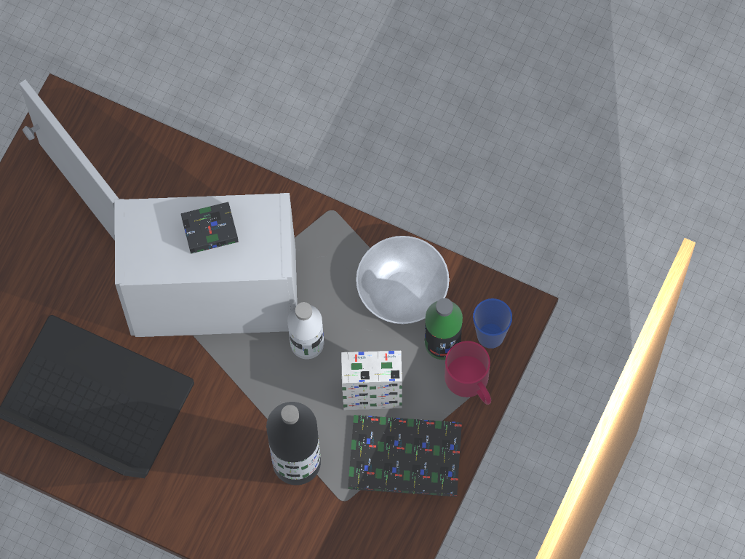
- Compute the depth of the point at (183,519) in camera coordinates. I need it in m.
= 4.78
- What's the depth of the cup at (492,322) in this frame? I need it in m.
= 4.89
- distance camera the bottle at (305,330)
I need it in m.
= 4.74
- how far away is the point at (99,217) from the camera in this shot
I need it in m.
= 4.94
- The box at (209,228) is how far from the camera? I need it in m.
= 4.62
